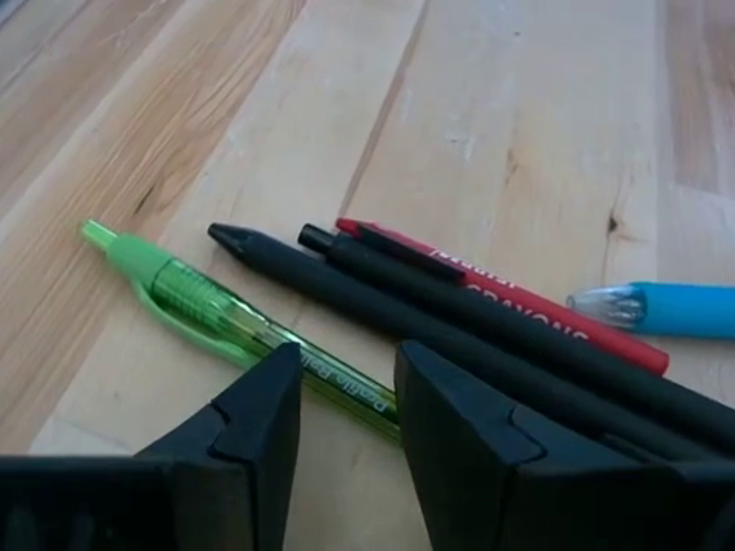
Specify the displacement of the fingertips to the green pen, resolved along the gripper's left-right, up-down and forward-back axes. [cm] Go 3.2 centimetres to the left, 0.9 centimetres up and 1.0 centimetres forward.
